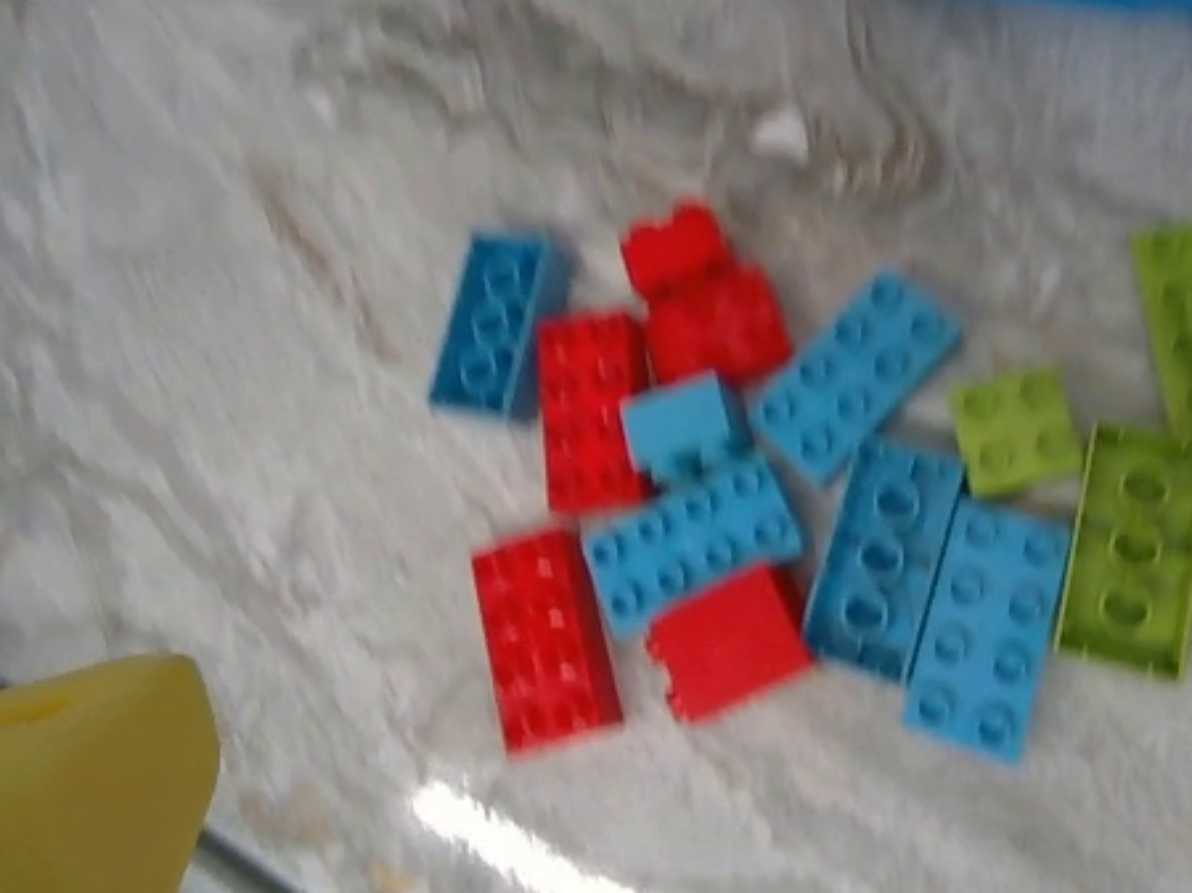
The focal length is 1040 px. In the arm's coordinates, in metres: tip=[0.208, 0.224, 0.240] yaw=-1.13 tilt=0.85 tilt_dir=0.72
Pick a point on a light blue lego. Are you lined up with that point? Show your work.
Light blue lego: pixel (512, 287)
Spot straight below the gripper: (950, 694)
Gap right in the image ≈ -0.135 m
Gap up in the image ≈ 0.134 m
Image right, in the arm's axes = (cos(yaw), sin(yaw)) = (cos(-1.13), sin(-1.13)) = (0.427, -0.904)
Image up, in the arm's axes = (-sin(yaw), cos(yaw)) = (0.904, 0.427)
Move = gap right × image right + gap up × image up = -0.135 × (0.427, -0.904) + 0.134 × (0.904, 0.427) = (0.063, 0.179) m
Target = tip + move = (0.208, 0.224) + (0.063, 0.179) = (0.271, 0.403) m
Distance to move = √(0.063² + 0.179²) = 0.190 m
Lined up (within 0.02 m)? 0.190 ≥ 0.02, so no
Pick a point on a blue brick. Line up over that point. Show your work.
Blue brick: pixel (891, 340)
Spot straight below the gripper: (950, 694)
Gap right in the image ≈ -0.007 m
Gap up in the image ≈ 0.100 m
Image right, in the arm's axes = (cos(yaw), sin(yaw)) = (cos(-1.13), sin(-1.13)) = (0.427, -0.904)
Image up, in the arm's axes = (-sin(yaw), cos(yaw)) = (0.904, 0.427)
Move = gap right × image right + gap up × image up = -0.007 × (0.427, -0.904) + 0.100 × (0.904, 0.427) = (0.087, 0.049) m
Target = tip + move = (0.208, 0.224) + (0.087, 0.049) = (0.295, 0.273) m
Distance to move = √(0.087² + 0.049²) = 0.100 m
Lined up before moving (within 0.02 m)? 0.100 ≥ 0.02, so no
